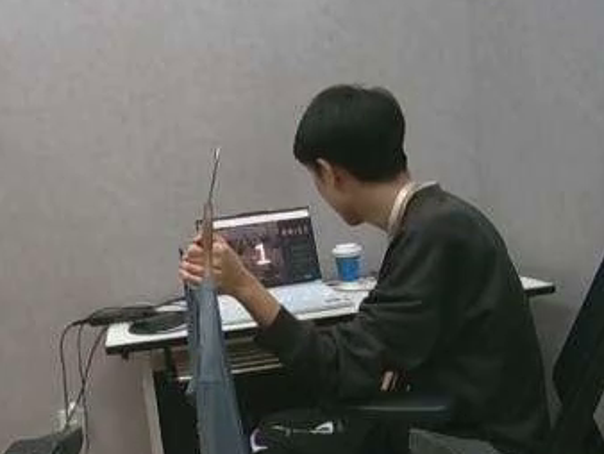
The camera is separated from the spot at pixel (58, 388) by two hundred fifteen centimetres.
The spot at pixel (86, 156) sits two hundred thirteen centimetres from the camera.
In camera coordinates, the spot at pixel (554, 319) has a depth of two hundred six centimetres.
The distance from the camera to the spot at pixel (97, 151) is two hundred fourteen centimetres.
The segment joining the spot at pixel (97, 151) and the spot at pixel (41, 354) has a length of sixty-seven centimetres.
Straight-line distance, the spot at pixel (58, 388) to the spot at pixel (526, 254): one hundred fifty-one centimetres.
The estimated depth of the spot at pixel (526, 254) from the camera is two hundred eighteen centimetres.
